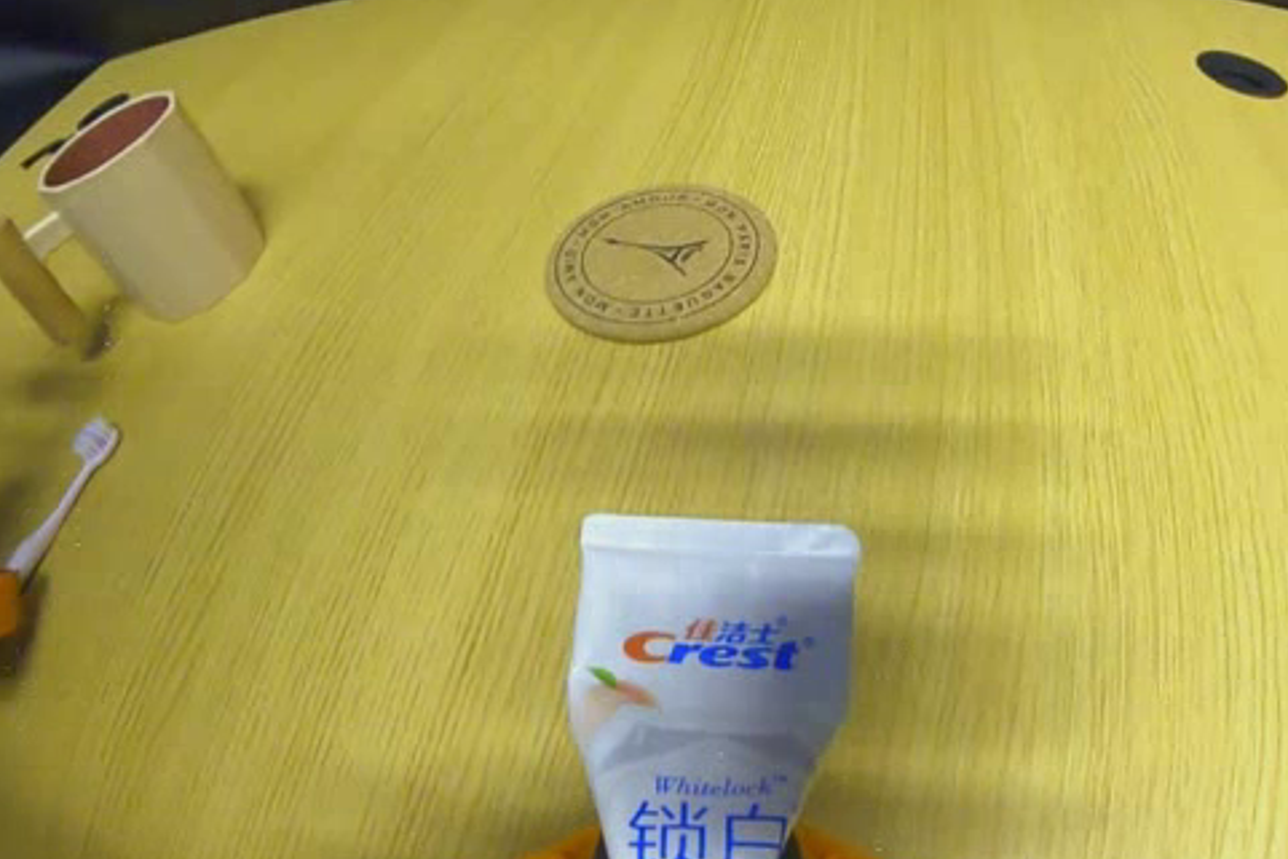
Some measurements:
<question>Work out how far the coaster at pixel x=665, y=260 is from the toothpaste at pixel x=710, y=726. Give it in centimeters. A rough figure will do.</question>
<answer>25</answer>
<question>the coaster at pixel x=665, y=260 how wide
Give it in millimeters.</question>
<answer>95</answer>
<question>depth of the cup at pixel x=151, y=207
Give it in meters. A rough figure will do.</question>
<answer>0.33</answer>
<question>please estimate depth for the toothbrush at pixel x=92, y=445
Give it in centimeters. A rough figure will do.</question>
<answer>34</answer>
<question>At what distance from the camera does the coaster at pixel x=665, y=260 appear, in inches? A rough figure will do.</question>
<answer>13</answer>
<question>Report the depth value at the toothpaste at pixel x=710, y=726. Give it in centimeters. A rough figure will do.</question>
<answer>13</answer>
